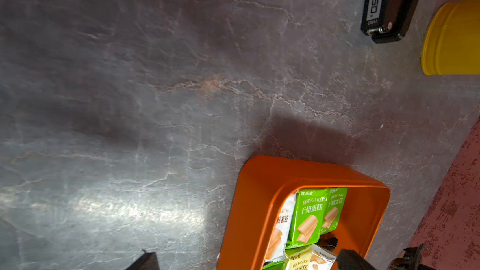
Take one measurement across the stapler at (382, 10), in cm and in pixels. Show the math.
Physical span ≈ 4.6 cm
Endpoints: (364, 8), (412, 15)
Span in the image = √((412 - 364)² + (15 - 8)²) = 49 px
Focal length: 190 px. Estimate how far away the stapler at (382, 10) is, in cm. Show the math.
Depth = focal length × physical span / span in the image = 190 × 4.6 / 49 = 17.8 cm
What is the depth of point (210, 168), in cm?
16.7
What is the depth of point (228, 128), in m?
0.164
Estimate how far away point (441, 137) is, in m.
0.430
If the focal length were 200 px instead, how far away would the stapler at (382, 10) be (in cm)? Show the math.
Depth = focal length × physical span / span in the image = 200 × 4.6 / 49 = 18.8 cm
